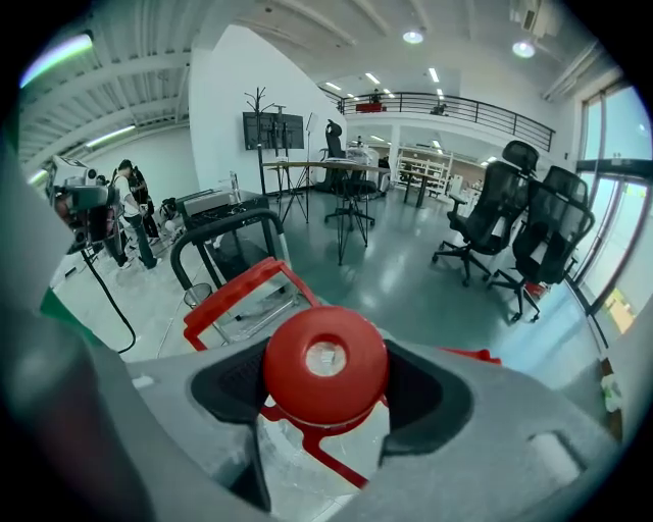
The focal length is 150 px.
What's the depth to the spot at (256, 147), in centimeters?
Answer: Roughly 222.7 cm.
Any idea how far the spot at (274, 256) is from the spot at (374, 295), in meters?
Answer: Roughly 0.788 m.
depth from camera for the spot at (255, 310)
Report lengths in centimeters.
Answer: Roughly 119.2 cm.
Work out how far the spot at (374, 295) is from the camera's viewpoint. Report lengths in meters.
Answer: Roughly 1.009 m.
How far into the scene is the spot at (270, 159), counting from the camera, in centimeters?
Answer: Roughly 261.1 cm.
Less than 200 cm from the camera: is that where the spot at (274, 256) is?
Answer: Yes.
